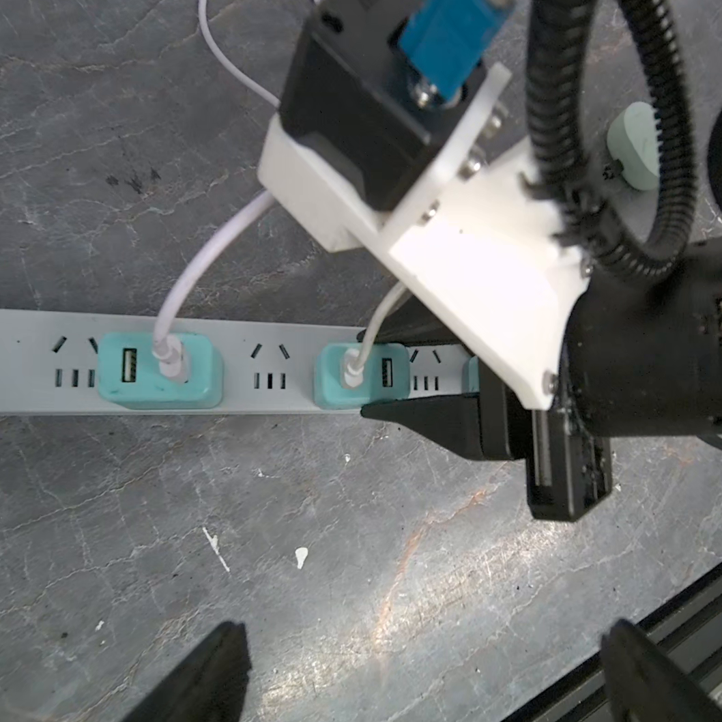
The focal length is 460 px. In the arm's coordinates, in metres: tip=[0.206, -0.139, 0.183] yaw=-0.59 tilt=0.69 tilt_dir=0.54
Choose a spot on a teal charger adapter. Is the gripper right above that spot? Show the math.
Teal charger adapter: at (132, 383)
Spot straight below the gripper: (320, 513)
Offset right in the picture ≈ -0.082 m
Offset up in the picture ≈ 0.060 m
Picture right, in the arm's axes = (cos(yaw), sin(yaw)) = (cos(-0.59), sin(-0.59)) = (0.831, -0.556)
Picture up, in the arm's axes = (-sin(yaw), cos(yaw)) = (0.556, 0.831)
Move = offset right × picture right + offset up × picture up = -0.082 × (0.831, -0.556) + 0.060 × (0.556, 0.831) = (-0.035, 0.095) m
Target = tip + move = (0.206, -0.139) + (-0.035, 0.095) = (0.171, -0.044) m
Distance to move = √((-0.035)² + 0.095²) = 0.101 m
Lined up (within 0.02 m)? 0.101 ≥ 0.02, so no
